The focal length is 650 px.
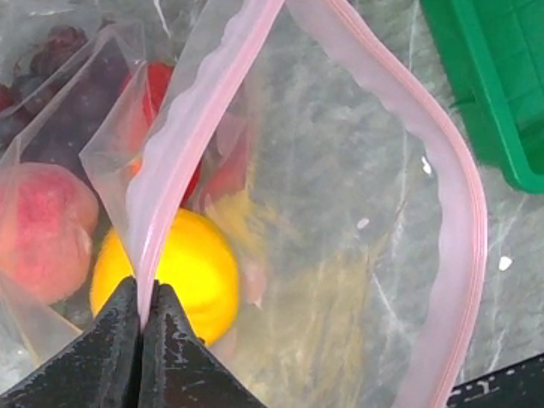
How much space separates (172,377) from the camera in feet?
0.287

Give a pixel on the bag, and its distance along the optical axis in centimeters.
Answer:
[337, 229], 44.4 centimeters

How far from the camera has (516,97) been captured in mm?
460

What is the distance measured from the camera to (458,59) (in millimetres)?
415

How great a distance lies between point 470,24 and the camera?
38.3cm

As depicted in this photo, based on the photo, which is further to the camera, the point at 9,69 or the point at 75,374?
the point at 9,69

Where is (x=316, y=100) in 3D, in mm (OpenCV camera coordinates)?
(27, -67, 432)

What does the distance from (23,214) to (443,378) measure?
8.02 inches

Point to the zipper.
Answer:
[217,79]

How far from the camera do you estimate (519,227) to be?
1.554 ft

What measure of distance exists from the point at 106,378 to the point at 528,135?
0.430 meters

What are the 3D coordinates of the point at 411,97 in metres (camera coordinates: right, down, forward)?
(0.034, -0.026, 0.168)

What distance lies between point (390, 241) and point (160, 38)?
0.672ft

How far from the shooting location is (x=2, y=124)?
370 millimetres

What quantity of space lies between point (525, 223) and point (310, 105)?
0.174 metres

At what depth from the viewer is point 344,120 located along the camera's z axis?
0.438m

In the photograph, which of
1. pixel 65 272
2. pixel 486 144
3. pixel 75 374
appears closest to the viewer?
pixel 75 374

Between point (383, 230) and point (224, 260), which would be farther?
point (383, 230)

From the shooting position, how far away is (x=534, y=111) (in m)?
0.464
